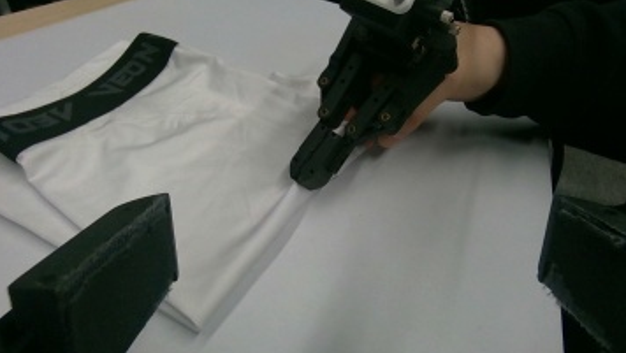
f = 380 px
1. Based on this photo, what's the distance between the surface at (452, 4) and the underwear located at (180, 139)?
19.9 centimetres
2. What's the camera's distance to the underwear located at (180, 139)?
27.7 centimetres
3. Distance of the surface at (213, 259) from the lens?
21.0 centimetres
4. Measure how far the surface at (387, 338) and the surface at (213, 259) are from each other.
10.2 centimetres
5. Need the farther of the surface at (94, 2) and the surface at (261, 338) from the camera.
the surface at (94, 2)
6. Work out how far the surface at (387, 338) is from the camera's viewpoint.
19.3 centimetres
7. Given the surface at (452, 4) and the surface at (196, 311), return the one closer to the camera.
the surface at (196, 311)
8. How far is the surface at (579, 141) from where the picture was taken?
35.3 centimetres
